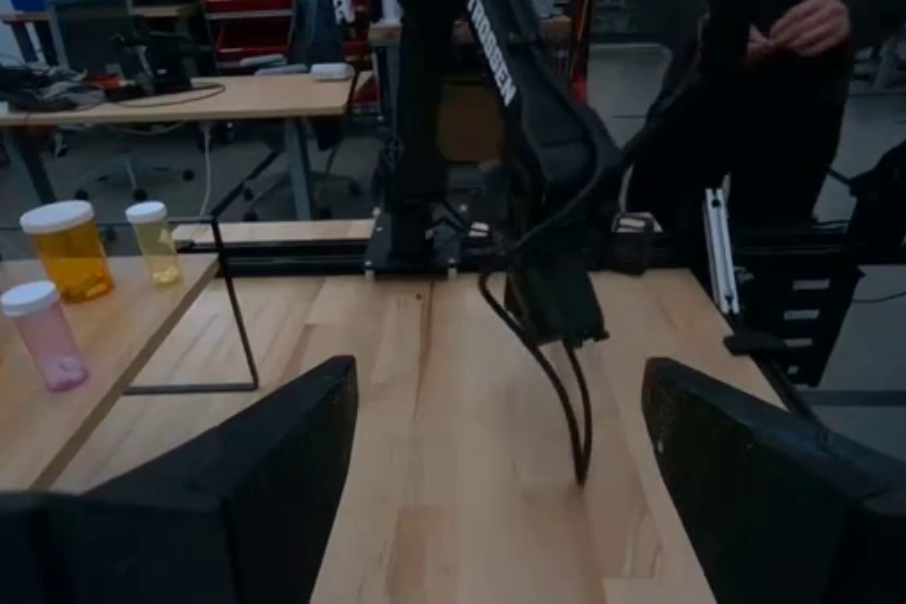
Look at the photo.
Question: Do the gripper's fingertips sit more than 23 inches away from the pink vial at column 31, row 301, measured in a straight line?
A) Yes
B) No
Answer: B) No

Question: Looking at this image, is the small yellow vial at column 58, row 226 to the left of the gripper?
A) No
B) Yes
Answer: B) Yes

